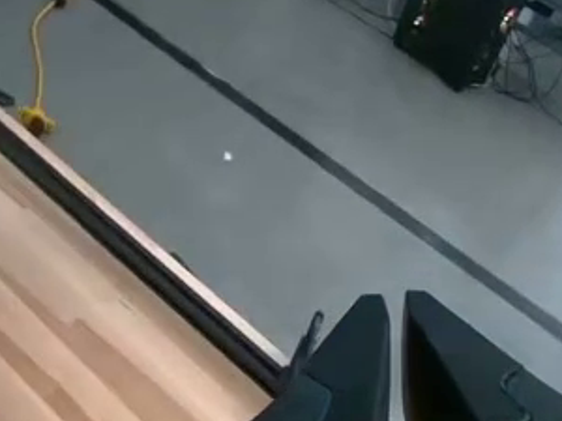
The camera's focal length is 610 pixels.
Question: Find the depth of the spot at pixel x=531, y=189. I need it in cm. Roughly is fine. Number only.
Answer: 233

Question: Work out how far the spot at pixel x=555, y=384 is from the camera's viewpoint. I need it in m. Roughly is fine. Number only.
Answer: 1.67

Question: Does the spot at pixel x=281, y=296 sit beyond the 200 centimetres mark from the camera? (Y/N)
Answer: N

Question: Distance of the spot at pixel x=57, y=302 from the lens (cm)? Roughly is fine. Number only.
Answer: 57

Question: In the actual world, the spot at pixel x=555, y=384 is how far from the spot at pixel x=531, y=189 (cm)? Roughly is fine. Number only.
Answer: 90

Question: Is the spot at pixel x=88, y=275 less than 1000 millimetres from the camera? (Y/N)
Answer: Y

